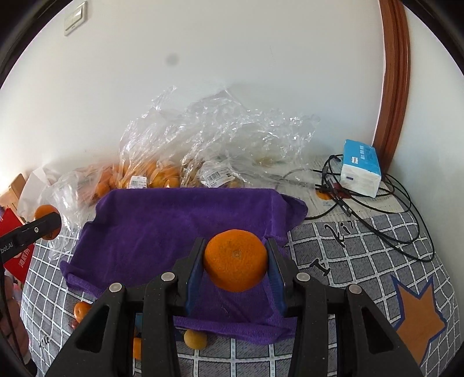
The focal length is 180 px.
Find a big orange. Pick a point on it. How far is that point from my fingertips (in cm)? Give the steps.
Where the fingertips would meet: at (236, 246), depth ≈ 12.9 cm
Big orange: at (235, 255), depth ≈ 9.3 cm
Forward = object depth - fingertip depth = 9.3 - 12.9 = -3.6 cm
Right of the fingertips ≈ -0.1 cm
Down from the fingertips ≈ -0.5 cm
Distance = √(forward² + right² + down²) = √((-3.6)² + (-0.1)² + (-0.5)²) = 3.6 cm
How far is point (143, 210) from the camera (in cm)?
30.5
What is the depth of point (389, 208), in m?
0.267
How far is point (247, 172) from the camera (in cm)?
32.1
